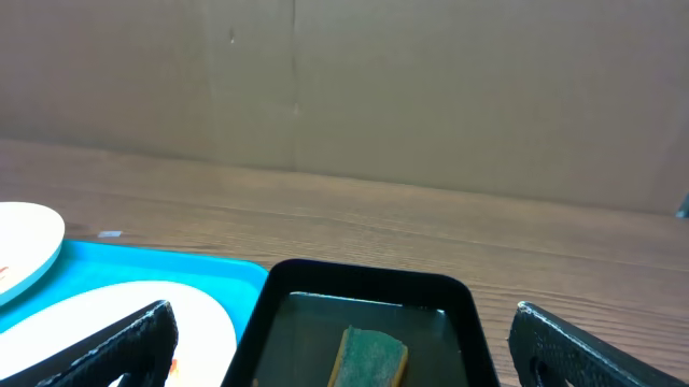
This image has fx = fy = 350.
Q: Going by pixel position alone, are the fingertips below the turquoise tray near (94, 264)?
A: yes
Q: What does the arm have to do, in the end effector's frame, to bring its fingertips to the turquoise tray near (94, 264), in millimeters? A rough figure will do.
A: left 270mm, down 157mm and forward 235mm
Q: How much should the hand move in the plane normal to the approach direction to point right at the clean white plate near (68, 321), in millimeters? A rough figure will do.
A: left 230mm and down 149mm
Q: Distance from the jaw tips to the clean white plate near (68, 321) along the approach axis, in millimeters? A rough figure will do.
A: 145mm
